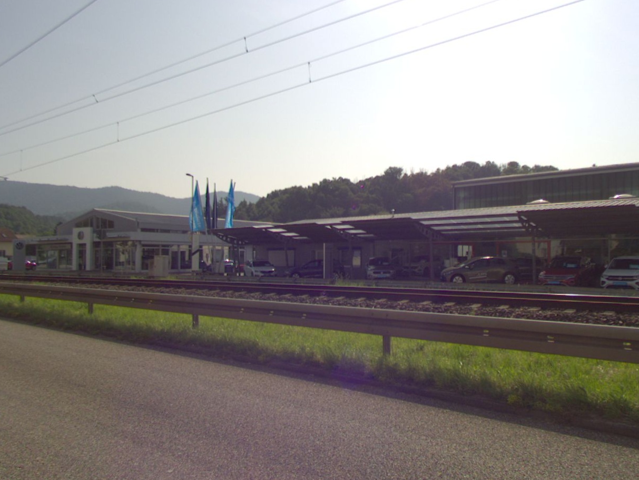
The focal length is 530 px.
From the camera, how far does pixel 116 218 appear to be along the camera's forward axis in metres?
55.7

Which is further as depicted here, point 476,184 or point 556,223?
point 476,184

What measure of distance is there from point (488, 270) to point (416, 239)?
260 inches

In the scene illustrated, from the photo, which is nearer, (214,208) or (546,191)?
(546,191)

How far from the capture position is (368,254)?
3679 cm

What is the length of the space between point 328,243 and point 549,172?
70.1 ft

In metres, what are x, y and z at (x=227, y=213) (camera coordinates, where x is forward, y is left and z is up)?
(43.57, 7.56, 2.08)

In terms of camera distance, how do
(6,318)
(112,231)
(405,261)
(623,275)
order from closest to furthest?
1. (6,318)
2. (623,275)
3. (405,261)
4. (112,231)

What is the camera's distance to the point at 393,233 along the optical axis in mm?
33088

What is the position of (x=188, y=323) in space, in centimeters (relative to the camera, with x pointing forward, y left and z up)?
(944, 233, -145)

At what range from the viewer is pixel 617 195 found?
3798cm

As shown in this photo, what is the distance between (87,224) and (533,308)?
2326 inches

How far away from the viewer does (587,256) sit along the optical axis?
163ft

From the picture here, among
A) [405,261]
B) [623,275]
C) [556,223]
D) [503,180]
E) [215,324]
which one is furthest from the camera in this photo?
[503,180]

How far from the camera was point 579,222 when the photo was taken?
25.6 metres

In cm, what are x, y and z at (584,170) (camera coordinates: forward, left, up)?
(3921, -2001, 510)

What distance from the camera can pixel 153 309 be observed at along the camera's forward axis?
9.62 m

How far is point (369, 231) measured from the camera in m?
33.7

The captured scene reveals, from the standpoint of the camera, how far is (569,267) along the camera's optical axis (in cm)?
2463

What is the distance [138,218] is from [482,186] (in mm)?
37511

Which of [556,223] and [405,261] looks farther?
[405,261]

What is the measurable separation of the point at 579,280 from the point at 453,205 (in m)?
23.3

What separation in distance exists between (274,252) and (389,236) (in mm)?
11717
